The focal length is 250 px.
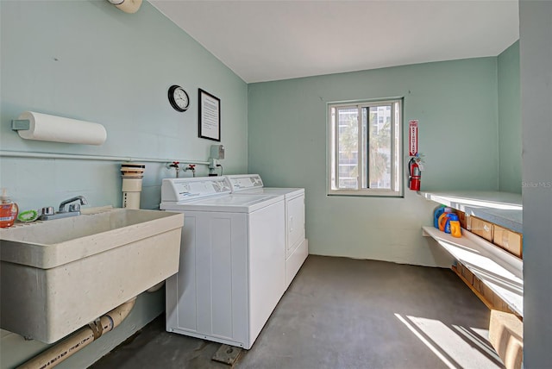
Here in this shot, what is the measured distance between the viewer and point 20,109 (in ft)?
3.84

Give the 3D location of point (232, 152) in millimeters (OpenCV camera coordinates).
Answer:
(-551, -409, 3162)

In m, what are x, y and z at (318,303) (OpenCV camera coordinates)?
(0.37, 1.04, 2.18)

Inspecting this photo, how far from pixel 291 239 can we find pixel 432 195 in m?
1.40

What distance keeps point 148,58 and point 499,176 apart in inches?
143

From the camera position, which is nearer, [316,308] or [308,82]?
[316,308]

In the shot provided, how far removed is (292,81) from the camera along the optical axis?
3391 millimetres

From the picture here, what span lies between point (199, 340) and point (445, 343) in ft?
5.42

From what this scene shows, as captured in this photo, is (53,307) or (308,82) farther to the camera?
(308,82)

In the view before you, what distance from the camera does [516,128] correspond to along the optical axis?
8.02 feet

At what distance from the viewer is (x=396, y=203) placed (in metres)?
3.06

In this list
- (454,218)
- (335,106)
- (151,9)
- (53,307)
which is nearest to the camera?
(53,307)

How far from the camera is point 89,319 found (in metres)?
0.94

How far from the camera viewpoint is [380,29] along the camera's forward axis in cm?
225

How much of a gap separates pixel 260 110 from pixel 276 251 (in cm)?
217

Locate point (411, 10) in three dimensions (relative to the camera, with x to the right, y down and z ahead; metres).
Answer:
(1.08, -1.38, 1.99)

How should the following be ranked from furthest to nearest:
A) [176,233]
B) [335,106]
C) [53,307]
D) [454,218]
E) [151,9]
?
1. [335,106]
2. [454,218]
3. [151,9]
4. [176,233]
5. [53,307]

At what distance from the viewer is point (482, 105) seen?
2785mm

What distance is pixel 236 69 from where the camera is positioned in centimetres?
310

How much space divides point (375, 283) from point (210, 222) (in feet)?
6.13

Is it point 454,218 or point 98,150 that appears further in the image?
point 454,218

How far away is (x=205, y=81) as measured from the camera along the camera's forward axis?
257 cm

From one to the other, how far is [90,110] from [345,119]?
9.05 feet
